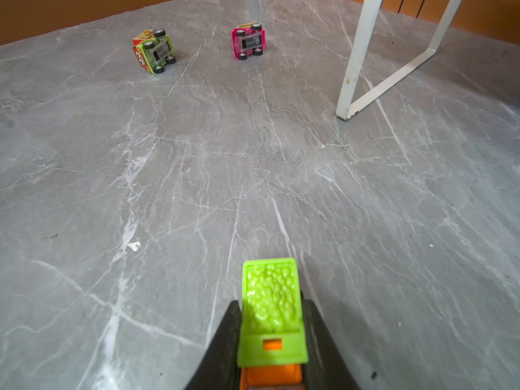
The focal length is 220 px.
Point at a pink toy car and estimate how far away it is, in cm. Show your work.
Pixel: (247, 35)
Endpoints: (232, 43), (265, 38)
Span in the image = √((265 - 232)² + (43 - 38)²) = 33 px
Actual span ≈ 4.3 cm
Distance from the camera = focal length · actual span / span in the image = 220 · 4.3 / 33 = 28.7 cm
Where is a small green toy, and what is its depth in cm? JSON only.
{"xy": [272, 328], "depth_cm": 8.4}
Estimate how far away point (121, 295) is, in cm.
12.2
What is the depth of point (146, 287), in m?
0.125
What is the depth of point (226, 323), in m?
0.078
